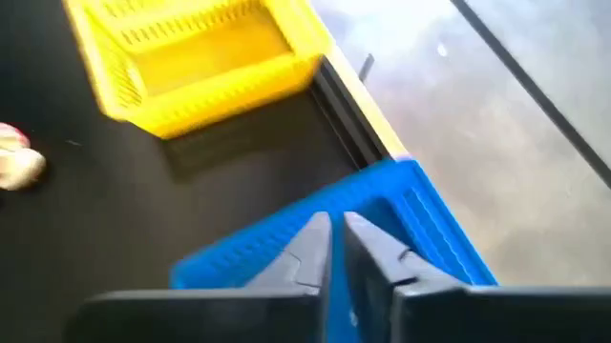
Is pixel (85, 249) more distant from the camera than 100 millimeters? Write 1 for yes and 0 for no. 1
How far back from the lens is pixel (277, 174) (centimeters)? 23.6 centimeters
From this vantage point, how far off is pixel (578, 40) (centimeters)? 163.0 centimeters
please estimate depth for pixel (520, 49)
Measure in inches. 61.3 inches
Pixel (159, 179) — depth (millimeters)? 224 millimeters
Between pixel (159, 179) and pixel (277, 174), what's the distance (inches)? 3.3 inches
